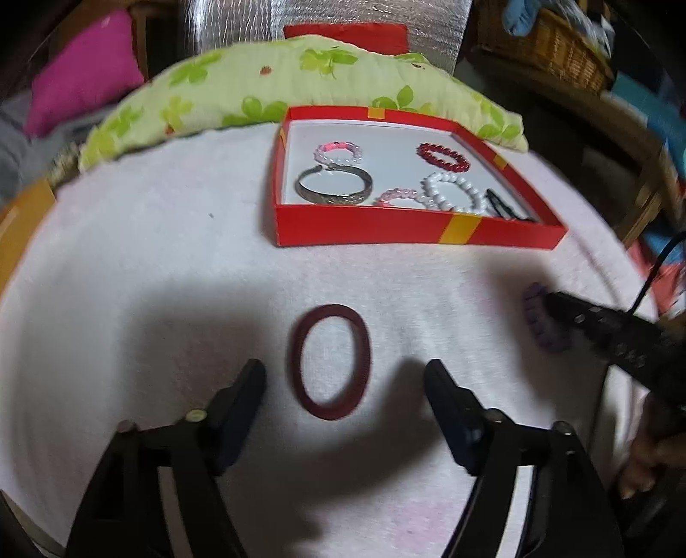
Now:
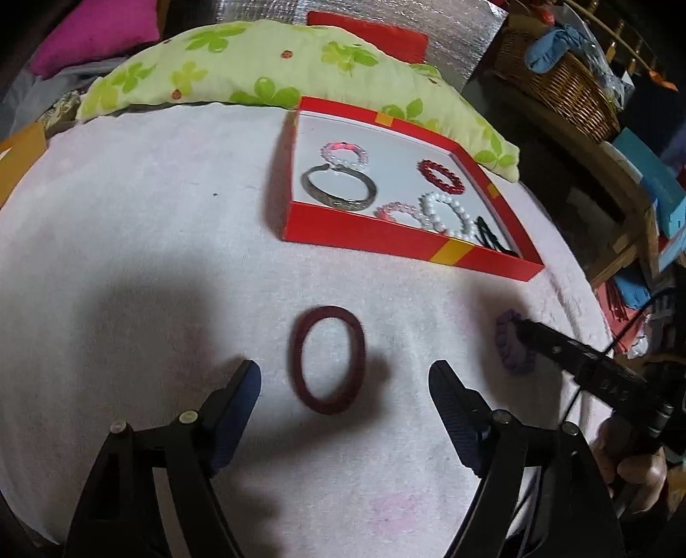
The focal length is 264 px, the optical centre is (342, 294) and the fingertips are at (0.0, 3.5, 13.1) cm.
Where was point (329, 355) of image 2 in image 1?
[332, 356]
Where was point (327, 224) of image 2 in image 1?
[322, 222]
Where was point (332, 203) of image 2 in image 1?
[326, 201]
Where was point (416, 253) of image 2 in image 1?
[422, 236]
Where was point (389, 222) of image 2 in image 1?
[386, 208]
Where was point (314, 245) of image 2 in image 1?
[311, 246]
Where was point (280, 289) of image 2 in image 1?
[278, 296]
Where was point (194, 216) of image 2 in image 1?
[192, 239]
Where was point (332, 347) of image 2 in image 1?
[335, 347]
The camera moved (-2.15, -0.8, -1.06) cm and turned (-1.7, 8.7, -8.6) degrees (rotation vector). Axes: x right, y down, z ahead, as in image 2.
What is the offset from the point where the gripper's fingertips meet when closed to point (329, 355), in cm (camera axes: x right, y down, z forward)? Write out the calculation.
Match in image 1: (332, 356)
Lens distortion: small
With the camera's turn undone = (332, 356) rotated by (1.7, -8.7, 8.6) degrees = (283, 344)
Shift in x = 283 - 329 = -46 px
Pixels from centre = 283 - 342 = -59 px
Depth = (focal length × move right - pixels from centre × move ahead) / shift = (264 × (-2.15) - (-59) × (-1.06)) / (-46) = (-567.6 - 62.54) / (-46) = -630.14 / (-46) = 13.7 cm
Right of the camera = (x - centre x) × depth / focal length = (329 - 342) × 13.7 / 264 = -0.7 cm
Down from the camera = (y - centre y) × depth / focal length = (355 - 294) × 13.7 / 264 = 3.2 cm
From the fingertips = (right, down, depth) - fingertips = (-0.7, 3.2, 13.7) - (0.0, 3.5, 13.1) = (-0.7, -0.3, 0.6) cm
Between the fingers? maybe
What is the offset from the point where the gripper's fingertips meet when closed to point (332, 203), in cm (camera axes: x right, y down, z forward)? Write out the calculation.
Match in image 1: (326, 201)
Lens distortion: small
With the camera's turn undone = (326, 201) rotated by (1.7, -8.7, 8.6) degrees = (300, 186)
Shift in x = 300 - 332 = -32 px
Pixels from centre = 300 - 342 = -42 px
Depth = (focal length × move right - pixels from centre × move ahead) / shift = (264 × (-2.15) - (-42) × (-1.06)) / (-32) = (-567.6 - 44.52) / (-32) = -612.12 / (-32) = 19.1 cm
Right of the camera ≈ -0.8 cm
Down from the camera ≈ -6.9 cm
From the fingertips = (right, down, depth) - fingertips = (-0.8, -6.9, 19.1) - (0.0, 3.5, 13.1) = (-0.8, -10.4, 6.0) cm
Between the fingers? no
